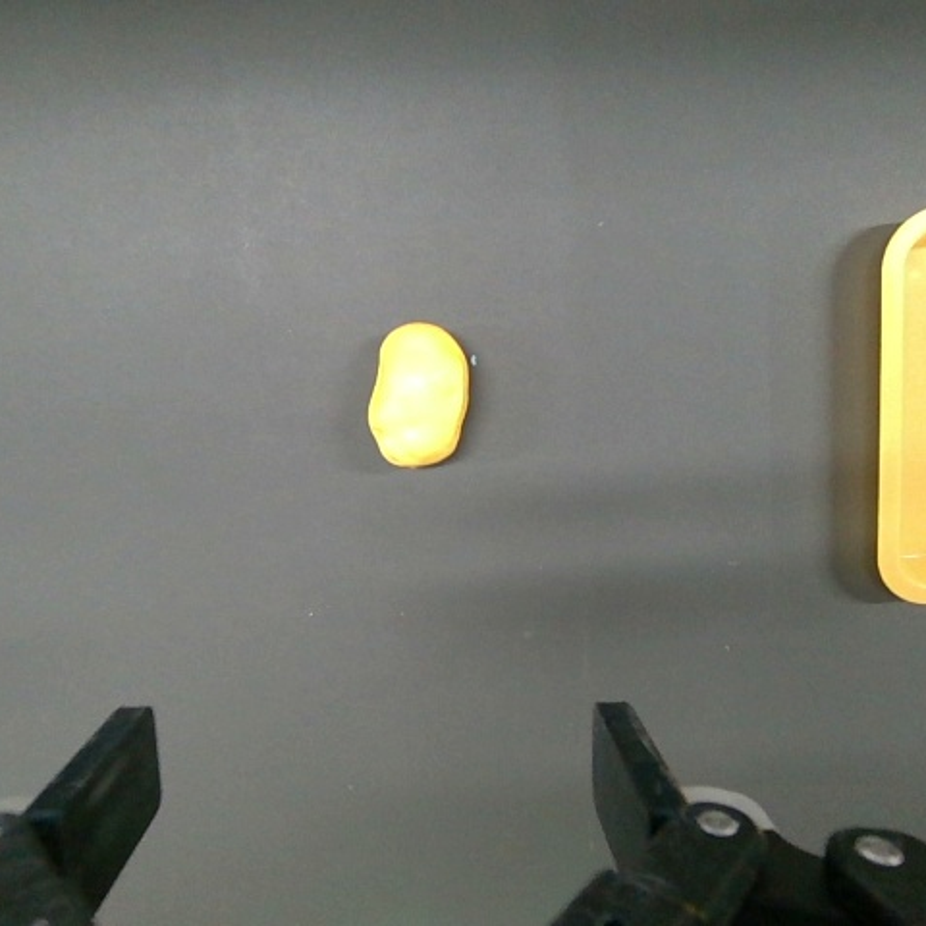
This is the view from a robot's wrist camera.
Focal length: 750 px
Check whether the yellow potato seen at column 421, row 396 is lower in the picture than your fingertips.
No.
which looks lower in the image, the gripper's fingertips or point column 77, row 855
In the image, point column 77, row 855 appears lower than the gripper's fingertips.
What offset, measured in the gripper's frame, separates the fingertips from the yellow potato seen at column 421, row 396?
0.8 centimeters right, 8.2 centimeters up and 30.7 centimeters forward, gripper frame.
